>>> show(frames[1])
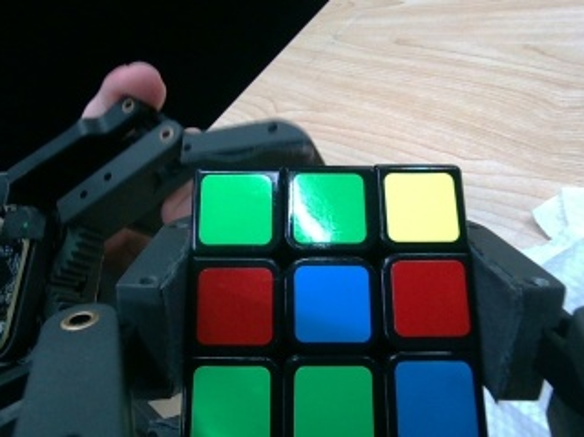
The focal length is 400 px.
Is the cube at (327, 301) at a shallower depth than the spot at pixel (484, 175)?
Yes
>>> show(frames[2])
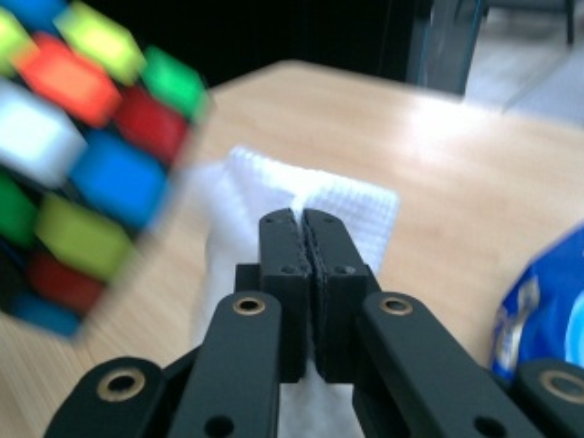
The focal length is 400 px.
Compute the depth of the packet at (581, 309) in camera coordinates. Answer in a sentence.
The packet at (581, 309) has a depth from the camera of 20.3 cm.
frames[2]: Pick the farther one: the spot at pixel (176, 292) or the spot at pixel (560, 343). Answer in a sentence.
Out of the spot at pixel (176, 292) and the spot at pixel (560, 343), the one further from the camera is the spot at pixel (176, 292).
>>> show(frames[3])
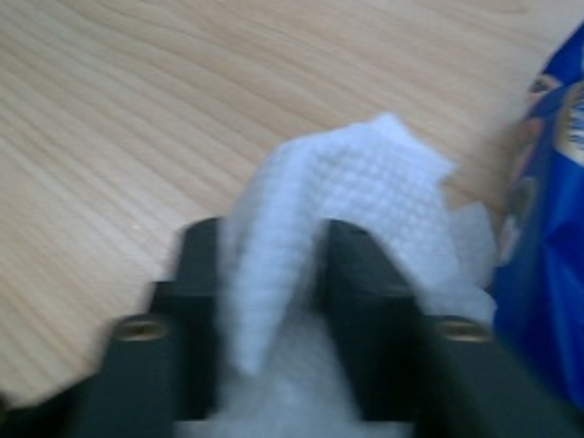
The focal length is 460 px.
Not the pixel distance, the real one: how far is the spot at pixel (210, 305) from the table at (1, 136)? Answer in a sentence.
distance from the spot at pixel (210, 305) to the table at (1, 136) is roughly 10.1 cm
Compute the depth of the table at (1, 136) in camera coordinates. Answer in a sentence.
The depth of the table at (1, 136) is 12.8 cm.
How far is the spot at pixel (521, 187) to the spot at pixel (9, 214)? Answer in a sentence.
The straight-line distance between the spot at pixel (521, 187) and the spot at pixel (9, 214) is 12.8 cm.
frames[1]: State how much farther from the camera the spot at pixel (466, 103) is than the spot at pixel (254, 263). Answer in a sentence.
From the viewpoint, the spot at pixel (466, 103) is farther than the spot at pixel (254, 263) by approximately 19.2 cm.
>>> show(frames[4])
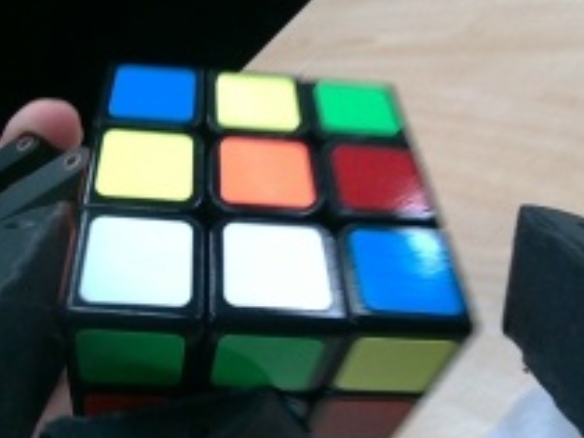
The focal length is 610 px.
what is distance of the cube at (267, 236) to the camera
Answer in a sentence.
The depth of the cube at (267, 236) is 8.9 cm.
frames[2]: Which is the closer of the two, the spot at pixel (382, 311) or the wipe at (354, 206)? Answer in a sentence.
Of the two, the spot at pixel (382, 311) and the wipe at (354, 206), the one nearest the camera is the spot at pixel (382, 311).
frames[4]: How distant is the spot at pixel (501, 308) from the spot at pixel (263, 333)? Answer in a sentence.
The vector from the spot at pixel (263, 333) to the spot at pixel (501, 308) has a length of 18.8 cm.
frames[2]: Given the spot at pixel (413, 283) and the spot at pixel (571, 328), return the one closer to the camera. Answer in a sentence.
For the spot at pixel (413, 283) versus the spot at pixel (571, 328), closer to the camera is the spot at pixel (571, 328).
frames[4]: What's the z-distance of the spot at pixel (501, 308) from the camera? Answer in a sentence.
The depth of the spot at pixel (501, 308) is 24.7 cm.
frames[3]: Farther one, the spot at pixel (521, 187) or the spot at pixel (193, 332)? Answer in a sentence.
When the spot at pixel (521, 187) and the spot at pixel (193, 332) are compared by camera distance, the farther is the spot at pixel (521, 187).
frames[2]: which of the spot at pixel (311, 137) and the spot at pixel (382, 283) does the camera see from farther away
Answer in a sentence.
Of the spot at pixel (311, 137) and the spot at pixel (382, 283), the one with the larger depth is the spot at pixel (311, 137).
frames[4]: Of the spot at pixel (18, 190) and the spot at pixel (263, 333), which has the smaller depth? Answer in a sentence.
Checking the spot at pixel (18, 190) against the spot at pixel (263, 333), the one with less depth is the spot at pixel (263, 333).
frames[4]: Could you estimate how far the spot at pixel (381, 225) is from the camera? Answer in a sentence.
The z-distance from the camera to the spot at pixel (381, 225) is 9.5 cm.
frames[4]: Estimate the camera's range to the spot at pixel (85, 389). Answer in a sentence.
The spot at pixel (85, 389) appears at a camera distance of 8.8 cm.
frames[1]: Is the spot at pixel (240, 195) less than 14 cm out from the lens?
Yes
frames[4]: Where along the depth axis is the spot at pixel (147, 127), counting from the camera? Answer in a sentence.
Relative to the camera, the spot at pixel (147, 127) sits at a depth of 10.1 cm.
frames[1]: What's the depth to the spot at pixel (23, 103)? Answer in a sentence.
The distance from the camera to the spot at pixel (23, 103) is 78.8 cm.
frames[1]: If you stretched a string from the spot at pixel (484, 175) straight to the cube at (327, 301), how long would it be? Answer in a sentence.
The distance of the spot at pixel (484, 175) from the cube at (327, 301) is about 19.0 cm.
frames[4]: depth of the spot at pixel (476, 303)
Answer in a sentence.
Relative to the camera, the spot at pixel (476, 303) sits at a depth of 25.4 cm.
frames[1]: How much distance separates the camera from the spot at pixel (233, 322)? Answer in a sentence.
The camera sees the spot at pixel (233, 322) at a depth of 7.7 cm.
